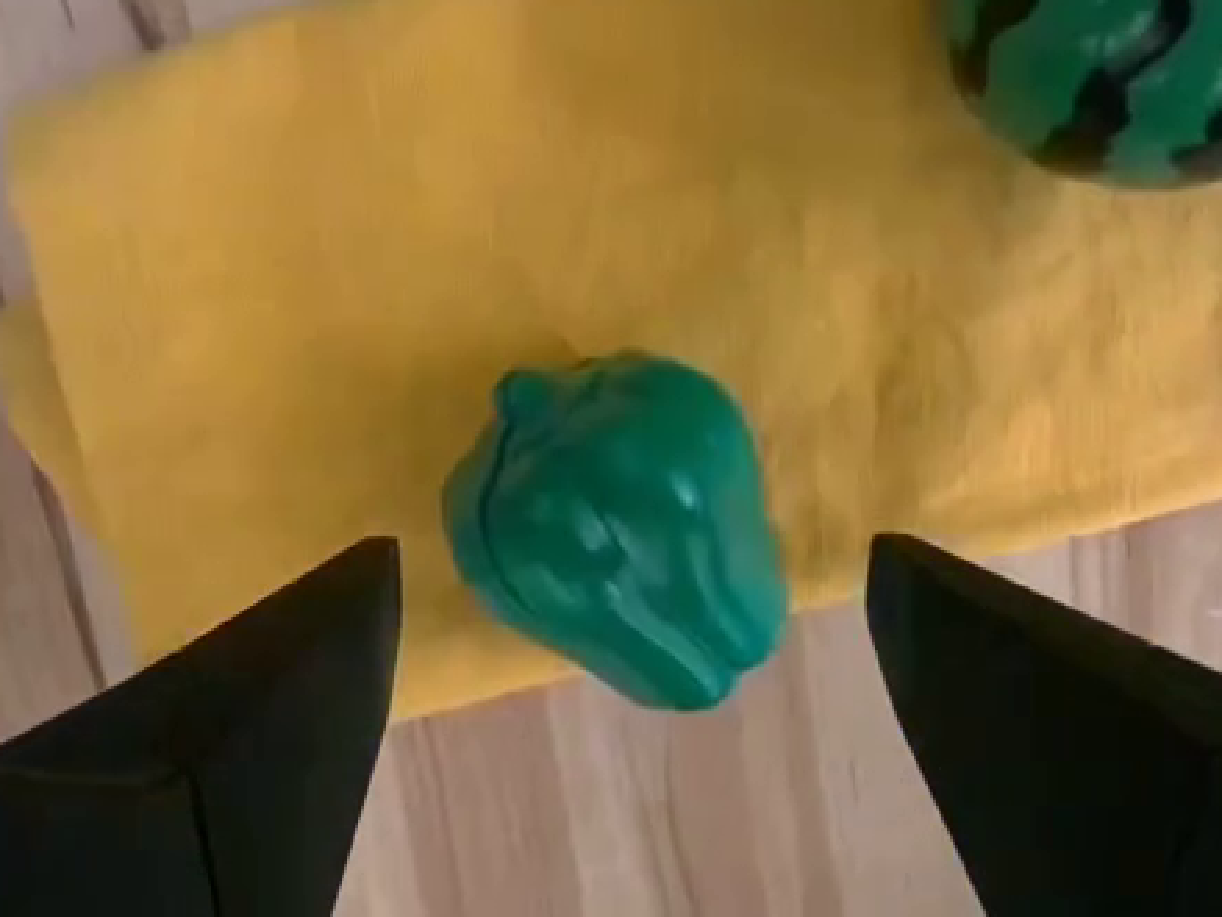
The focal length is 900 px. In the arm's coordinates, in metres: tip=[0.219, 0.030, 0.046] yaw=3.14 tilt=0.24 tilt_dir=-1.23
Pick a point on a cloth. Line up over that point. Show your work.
Cloth: pixel (268, 279)
Where the gripper would land: (645, 544)
Gap right in the image: about -0.063 m
Gap up in the image: about 0.036 m
Image right, in the arm's axes = (cos(yaw), sin(yaw)) = (cos(3.14), sin(3.14)) = (-1.000, 0.002)
Image up, in the arm's axes = (-sin(yaw), cos(yaw)) = (-0.002, -1.000)
Move = gap right * image right + gap up * image up = -0.063 * (-1.000, 0.002) + 0.036 * (-0.002, -1.000) = (0.063, -0.036) m
Goal = tip + move = (0.219, 0.030) + (0.063, -0.036) = (0.282, -0.006) m
Length of the move = sqrt(0.063^2 + (-0.036)^2) = 0.073 m
Lined up already (within 0.02 m)? 0.073 >= 0.02, so no
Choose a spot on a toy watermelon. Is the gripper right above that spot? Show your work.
Toy watermelon: pixel (1178, 34)
Where the gripper would land: (645, 544)
Gap right in the image: about 0.057 m
Gap up in the image: about 0.061 m
Image right, in the arm's axes = (cos(yaw), sin(yaw)) = (cos(3.14), sin(3.14)) = (-1.000, 0.002)
Image up, in the arm's axes = (-sin(yaw), cos(yaw)) = (-0.002, -1.000)
Move = gap right * image right + gap up * image up = 0.057 * (-1.000, 0.002) + 0.061 * (-0.002, -1.000) = (-0.057, -0.061) m
Goal = tip + move = (0.219, 0.030) + (-0.057, -0.061) = (0.162, -0.031) m
Length of the move = sqrt((-0.057)^2 + (-0.061)^2) = 0.083 m
Lined up (within 0.02 m)? 0.083 >= 0.02, so no
